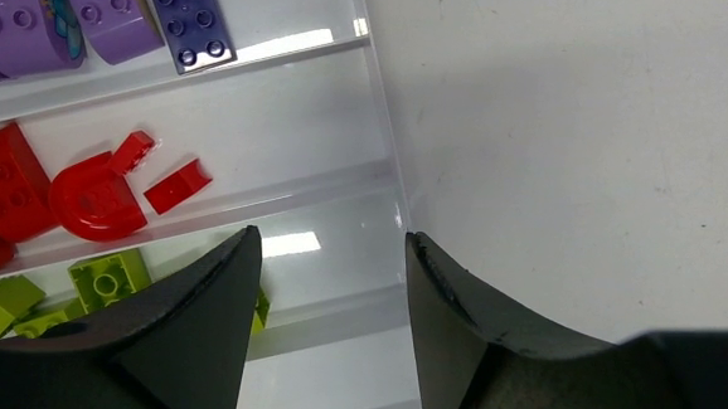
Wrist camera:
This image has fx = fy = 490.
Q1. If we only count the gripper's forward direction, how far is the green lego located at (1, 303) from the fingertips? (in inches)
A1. 1.4 in.

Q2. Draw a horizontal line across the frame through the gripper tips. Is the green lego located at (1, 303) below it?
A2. Yes.

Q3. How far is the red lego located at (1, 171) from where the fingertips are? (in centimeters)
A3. Roughly 21.7 cm.

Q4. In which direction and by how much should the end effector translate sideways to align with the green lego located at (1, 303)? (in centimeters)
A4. 19.0 cm left, approximately.

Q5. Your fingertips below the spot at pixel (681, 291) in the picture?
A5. No.

